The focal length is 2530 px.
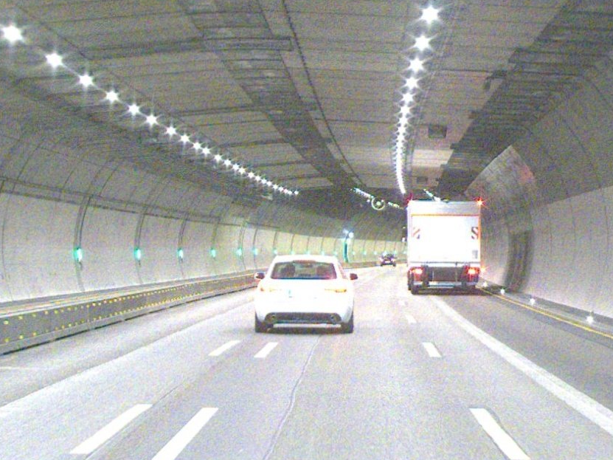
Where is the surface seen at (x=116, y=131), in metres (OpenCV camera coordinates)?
(-5.44, -2.81, 72.37)

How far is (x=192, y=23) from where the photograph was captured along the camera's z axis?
139 ft

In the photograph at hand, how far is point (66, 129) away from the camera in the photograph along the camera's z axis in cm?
6931

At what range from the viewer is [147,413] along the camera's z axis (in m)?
23.1

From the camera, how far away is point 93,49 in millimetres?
45516

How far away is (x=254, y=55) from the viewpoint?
49.4 metres

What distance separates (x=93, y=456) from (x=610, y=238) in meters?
48.2

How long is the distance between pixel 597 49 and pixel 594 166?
69.4 feet

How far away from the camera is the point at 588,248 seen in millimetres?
71893

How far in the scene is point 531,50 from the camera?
4599 cm

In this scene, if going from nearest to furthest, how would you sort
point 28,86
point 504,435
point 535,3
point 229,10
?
point 504,435
point 535,3
point 229,10
point 28,86

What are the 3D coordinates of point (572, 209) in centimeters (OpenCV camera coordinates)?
(834, -64, 7921)

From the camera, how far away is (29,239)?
70.8 m

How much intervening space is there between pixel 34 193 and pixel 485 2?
119 feet

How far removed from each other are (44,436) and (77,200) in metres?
59.8

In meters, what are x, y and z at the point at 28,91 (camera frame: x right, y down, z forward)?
(-6.02, -2.98, 54.98)

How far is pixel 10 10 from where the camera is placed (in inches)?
1504

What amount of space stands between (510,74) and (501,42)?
7.10 meters

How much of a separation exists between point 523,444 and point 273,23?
2353cm

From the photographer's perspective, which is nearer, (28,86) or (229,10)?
(229,10)

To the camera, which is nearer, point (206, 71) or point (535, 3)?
point (535, 3)

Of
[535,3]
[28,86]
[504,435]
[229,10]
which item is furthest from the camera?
[28,86]
